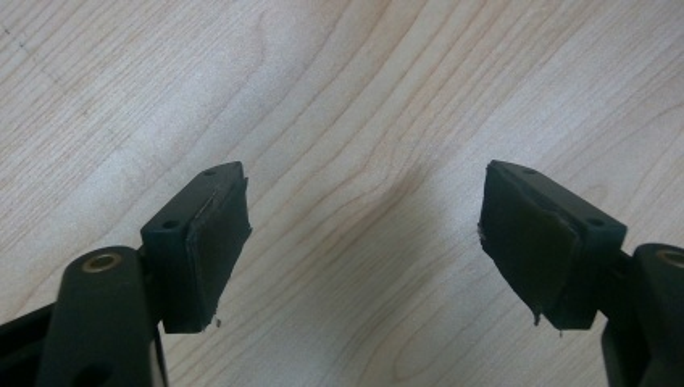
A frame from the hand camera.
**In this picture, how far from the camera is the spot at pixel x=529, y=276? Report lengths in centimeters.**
Somewhere near 8.3 centimeters.

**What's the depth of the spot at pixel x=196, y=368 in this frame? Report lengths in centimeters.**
I'd say 12.8 centimeters.

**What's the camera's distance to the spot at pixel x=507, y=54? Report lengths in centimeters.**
I'd estimate 13.0 centimeters.

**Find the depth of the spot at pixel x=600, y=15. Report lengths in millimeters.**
Estimated at 130 millimeters.

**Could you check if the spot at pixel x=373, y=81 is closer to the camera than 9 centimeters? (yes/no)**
No

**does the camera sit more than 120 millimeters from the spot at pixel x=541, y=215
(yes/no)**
No

